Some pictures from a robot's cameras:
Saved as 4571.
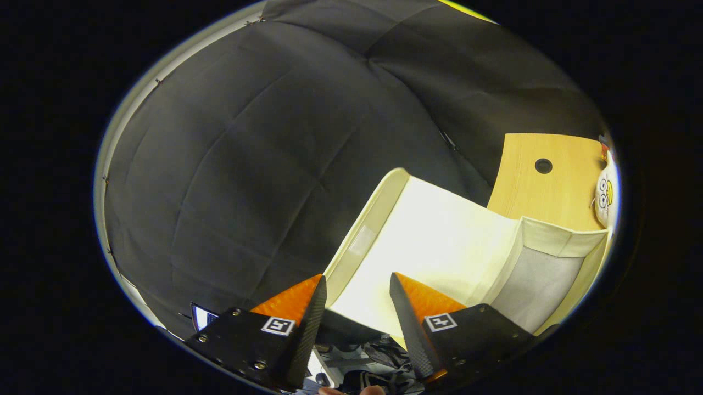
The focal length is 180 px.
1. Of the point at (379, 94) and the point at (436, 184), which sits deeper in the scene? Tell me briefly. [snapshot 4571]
That would be the point at (436, 184).
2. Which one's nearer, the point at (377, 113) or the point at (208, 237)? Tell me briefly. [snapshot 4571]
The point at (208, 237), it seems.
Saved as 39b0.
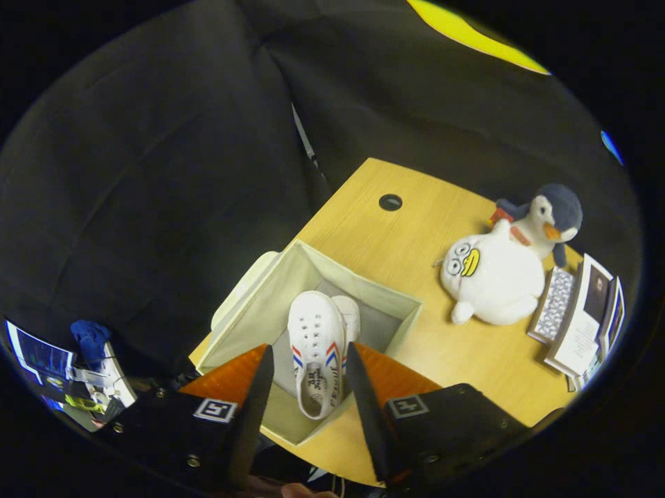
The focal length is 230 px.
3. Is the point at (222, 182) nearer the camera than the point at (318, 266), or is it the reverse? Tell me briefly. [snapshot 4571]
Going with the point at (222, 182).
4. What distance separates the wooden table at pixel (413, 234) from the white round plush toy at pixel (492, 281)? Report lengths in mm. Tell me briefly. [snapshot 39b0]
Around 232 mm, point to point.
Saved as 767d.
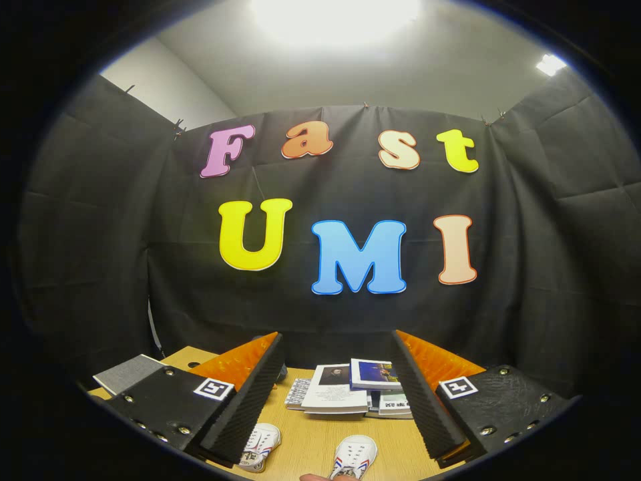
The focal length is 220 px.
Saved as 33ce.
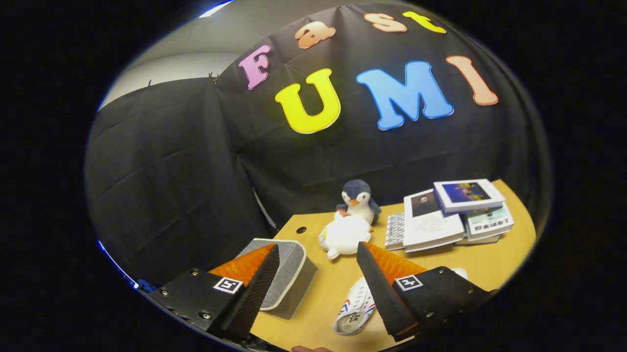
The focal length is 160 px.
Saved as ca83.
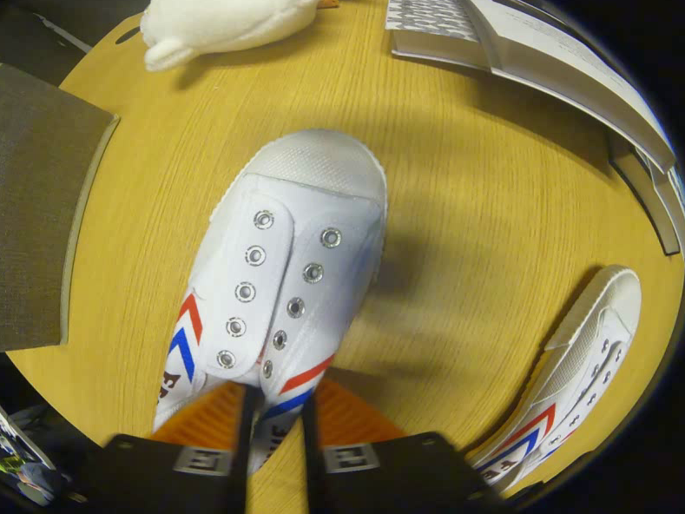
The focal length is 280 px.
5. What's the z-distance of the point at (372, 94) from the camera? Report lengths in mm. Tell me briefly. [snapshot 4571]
Looks like 594 mm.
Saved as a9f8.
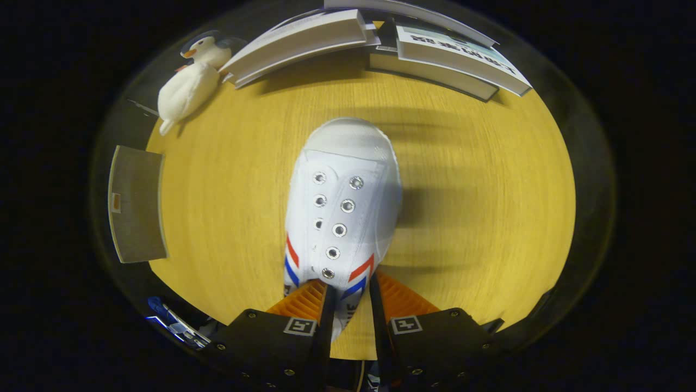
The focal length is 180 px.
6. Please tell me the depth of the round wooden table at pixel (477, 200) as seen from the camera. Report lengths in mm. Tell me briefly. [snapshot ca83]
Somewhere near 165 mm.
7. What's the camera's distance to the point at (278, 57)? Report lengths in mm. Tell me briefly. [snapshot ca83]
188 mm or so.
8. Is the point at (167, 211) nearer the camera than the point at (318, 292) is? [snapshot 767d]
nope
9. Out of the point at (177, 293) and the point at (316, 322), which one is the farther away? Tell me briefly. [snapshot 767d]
Looks like the point at (177, 293).
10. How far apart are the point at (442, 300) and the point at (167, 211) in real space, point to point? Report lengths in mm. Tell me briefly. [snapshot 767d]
They're about 1420 mm apart.
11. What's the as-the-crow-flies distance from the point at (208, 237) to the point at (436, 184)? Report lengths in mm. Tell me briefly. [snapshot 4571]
992 mm or so.
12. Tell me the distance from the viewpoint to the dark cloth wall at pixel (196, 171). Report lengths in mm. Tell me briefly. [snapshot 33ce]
Its depth is about 860 mm.
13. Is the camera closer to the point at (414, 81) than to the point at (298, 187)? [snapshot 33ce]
yep
